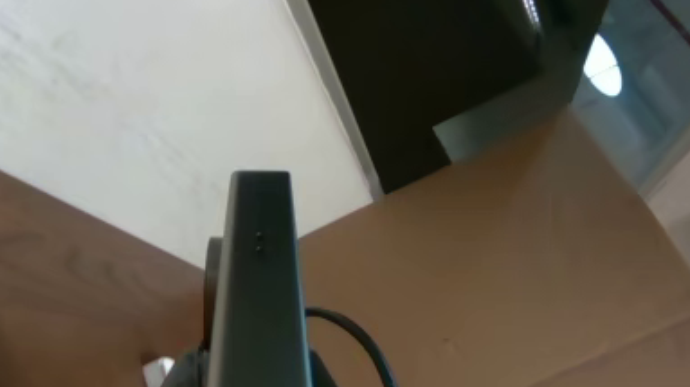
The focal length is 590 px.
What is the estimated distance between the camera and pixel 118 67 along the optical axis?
1.805 ft

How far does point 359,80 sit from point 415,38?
0.09m

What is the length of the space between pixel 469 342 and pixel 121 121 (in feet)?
2.39

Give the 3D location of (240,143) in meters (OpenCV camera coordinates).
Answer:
(-0.143, -0.069, 0.784)

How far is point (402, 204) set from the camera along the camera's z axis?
3.902ft

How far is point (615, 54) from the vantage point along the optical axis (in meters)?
3.58

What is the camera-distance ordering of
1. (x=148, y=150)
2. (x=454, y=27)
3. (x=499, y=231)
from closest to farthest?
(x=148, y=150), (x=454, y=27), (x=499, y=231)

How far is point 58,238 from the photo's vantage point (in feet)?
2.17

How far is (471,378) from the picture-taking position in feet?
3.45

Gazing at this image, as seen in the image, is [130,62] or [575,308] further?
[575,308]

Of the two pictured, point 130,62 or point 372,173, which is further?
point 372,173

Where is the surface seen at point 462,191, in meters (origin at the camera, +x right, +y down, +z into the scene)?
(0.221, -0.004, 1.172)

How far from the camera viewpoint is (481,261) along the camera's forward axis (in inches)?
43.87

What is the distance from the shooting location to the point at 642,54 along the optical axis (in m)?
3.49

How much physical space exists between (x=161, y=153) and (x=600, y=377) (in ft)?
2.59

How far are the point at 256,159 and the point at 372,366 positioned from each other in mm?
462

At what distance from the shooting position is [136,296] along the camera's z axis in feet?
2.62

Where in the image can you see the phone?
(262, 319)
